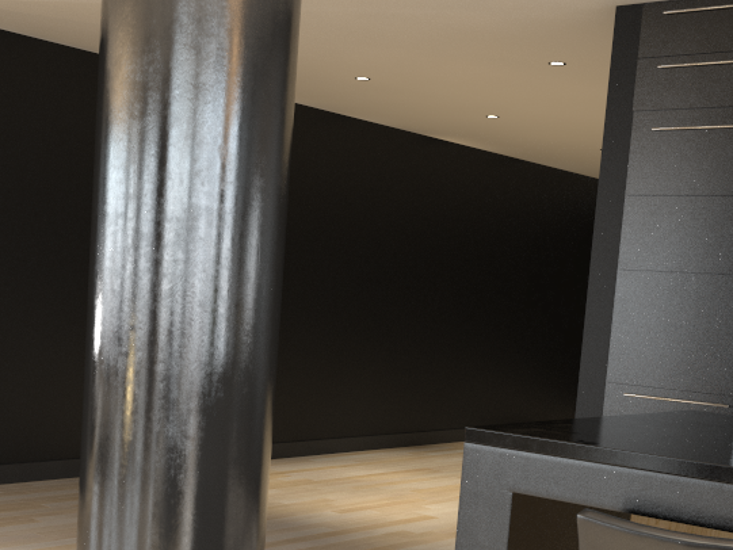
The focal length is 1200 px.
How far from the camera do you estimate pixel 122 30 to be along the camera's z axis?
334cm

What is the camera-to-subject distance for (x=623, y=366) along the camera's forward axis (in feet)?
18.6

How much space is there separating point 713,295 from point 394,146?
521 centimetres

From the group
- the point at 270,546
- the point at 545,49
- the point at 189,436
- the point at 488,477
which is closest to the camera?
the point at 488,477

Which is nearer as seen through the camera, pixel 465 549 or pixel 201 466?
pixel 465 549

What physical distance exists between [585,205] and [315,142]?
450 cm

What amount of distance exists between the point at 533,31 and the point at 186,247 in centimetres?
372

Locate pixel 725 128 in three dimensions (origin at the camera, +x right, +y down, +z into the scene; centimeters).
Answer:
(156, -62, 547)

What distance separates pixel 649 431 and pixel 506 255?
362 inches

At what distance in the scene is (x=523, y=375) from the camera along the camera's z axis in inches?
484

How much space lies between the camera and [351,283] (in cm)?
998

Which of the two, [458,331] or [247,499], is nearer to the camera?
[247,499]

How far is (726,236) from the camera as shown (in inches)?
213

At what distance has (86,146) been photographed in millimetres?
7733

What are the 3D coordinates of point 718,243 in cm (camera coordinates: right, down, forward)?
(155, -13, 544)

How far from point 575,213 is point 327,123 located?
4165mm

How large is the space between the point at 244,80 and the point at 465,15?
123 inches

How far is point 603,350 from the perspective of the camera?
18.9 feet

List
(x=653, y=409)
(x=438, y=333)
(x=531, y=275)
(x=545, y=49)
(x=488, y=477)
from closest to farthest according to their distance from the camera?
(x=488, y=477), (x=653, y=409), (x=545, y=49), (x=438, y=333), (x=531, y=275)

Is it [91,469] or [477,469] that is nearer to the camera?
[477,469]

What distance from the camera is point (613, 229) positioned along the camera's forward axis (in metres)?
5.77

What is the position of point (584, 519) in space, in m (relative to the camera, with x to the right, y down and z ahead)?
(0.41, 0.45, 2.21)

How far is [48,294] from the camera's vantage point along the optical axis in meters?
7.52
